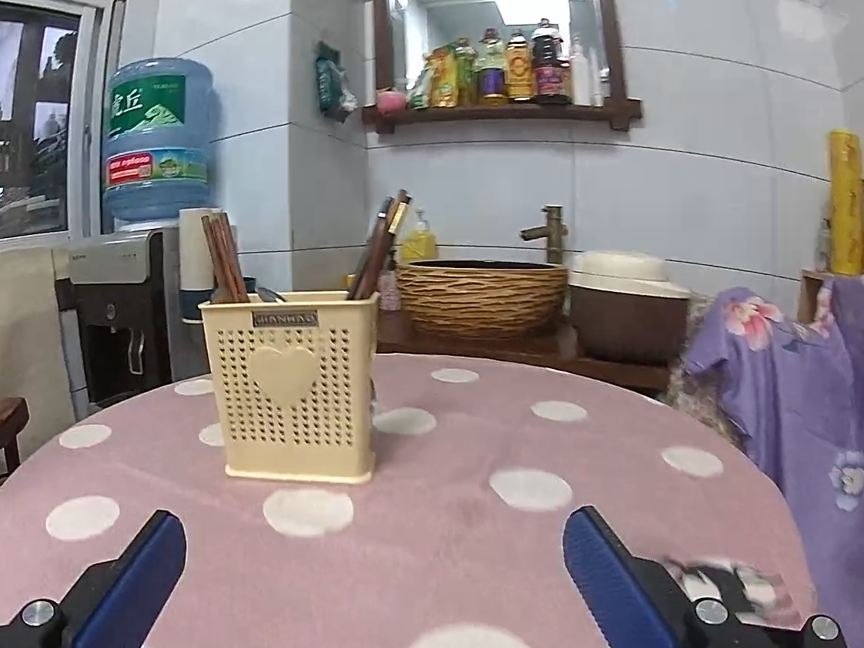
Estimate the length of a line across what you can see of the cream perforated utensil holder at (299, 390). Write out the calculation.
True size ~ 13.0 cm
Opposite edges: (214, 383), (370, 387)
Size in the image = sqrt((370 - 214)**2 + (387 - 383)**2) = 156 px
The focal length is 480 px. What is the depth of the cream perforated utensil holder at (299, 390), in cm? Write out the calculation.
Distance = focal length * true size / size in the image = 480 * 13.0 / 156 = 40.0 cm
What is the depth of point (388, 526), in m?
0.334
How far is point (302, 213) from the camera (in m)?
1.046
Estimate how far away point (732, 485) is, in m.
0.340
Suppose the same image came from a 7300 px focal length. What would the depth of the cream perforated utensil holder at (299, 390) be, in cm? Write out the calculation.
Distance = focal length * true size / size in the image = 7300 * 13.0 / 156 = 608.3 cm
